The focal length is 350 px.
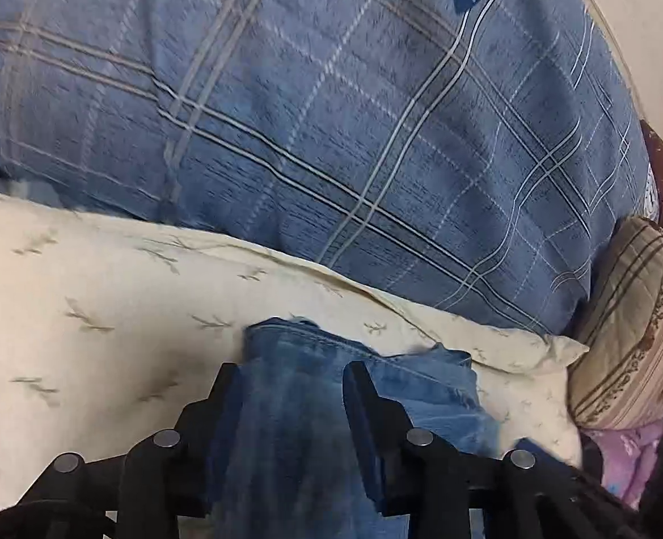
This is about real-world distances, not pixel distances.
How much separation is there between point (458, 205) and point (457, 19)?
19.5 cm

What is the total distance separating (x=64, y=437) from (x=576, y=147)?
0.540 m

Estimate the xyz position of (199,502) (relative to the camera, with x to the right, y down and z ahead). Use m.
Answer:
(-0.026, 0.050, 0.059)

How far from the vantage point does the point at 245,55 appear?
8.98 inches

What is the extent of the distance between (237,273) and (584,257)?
49.3cm

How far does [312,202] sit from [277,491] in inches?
9.57

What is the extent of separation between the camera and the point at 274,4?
0.699 feet

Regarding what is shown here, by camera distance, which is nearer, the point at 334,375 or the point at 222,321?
the point at 334,375

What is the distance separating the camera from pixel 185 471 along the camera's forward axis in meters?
0.064

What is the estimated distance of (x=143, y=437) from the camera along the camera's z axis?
0.534ft

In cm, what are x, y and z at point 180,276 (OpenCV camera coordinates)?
(-10.7, 0.5, 23.3)

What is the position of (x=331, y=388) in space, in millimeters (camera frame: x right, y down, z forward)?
(1, 65, 185)

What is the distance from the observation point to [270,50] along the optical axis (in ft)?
0.758

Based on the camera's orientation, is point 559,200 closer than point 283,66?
No

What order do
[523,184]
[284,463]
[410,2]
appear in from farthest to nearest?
1. [523,184]
2. [410,2]
3. [284,463]

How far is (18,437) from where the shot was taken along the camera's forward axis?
114mm

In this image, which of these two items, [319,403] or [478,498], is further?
[319,403]

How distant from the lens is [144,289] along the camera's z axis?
0.687 ft

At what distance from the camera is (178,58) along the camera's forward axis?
212 mm

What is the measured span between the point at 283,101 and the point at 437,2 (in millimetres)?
178

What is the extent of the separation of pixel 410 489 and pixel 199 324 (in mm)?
195

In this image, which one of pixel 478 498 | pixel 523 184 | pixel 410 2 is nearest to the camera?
pixel 478 498

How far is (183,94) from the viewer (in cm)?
23.0
